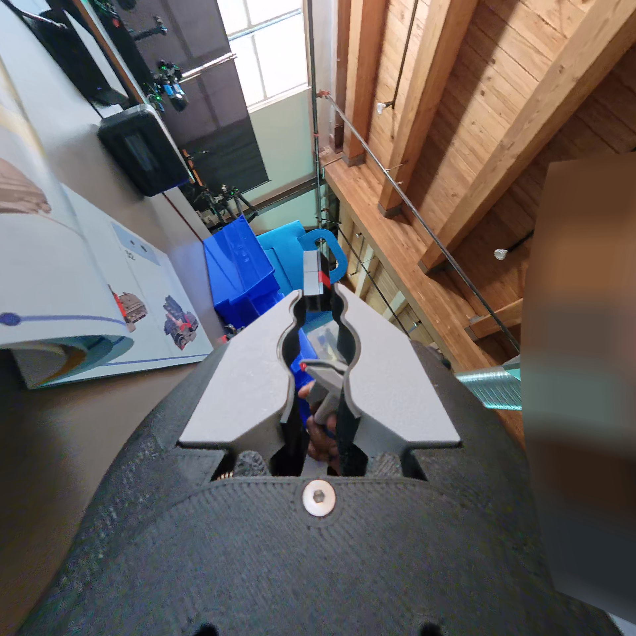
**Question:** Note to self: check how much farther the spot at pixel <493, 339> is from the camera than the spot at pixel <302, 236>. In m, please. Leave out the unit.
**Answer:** 3.0

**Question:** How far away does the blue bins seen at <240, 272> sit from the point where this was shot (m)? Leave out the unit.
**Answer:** 0.4

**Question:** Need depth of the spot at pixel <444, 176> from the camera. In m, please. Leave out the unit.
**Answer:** 3.3

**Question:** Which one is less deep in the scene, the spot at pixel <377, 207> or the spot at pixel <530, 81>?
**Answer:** spot at pixel <530, 81>

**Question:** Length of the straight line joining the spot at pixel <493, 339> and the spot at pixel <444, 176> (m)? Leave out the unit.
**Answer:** 2.3

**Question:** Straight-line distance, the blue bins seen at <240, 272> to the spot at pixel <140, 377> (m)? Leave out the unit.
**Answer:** 0.3

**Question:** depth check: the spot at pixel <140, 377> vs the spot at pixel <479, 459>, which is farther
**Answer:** spot at pixel <140, 377>

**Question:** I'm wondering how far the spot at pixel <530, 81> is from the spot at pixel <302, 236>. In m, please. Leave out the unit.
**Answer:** 2.6

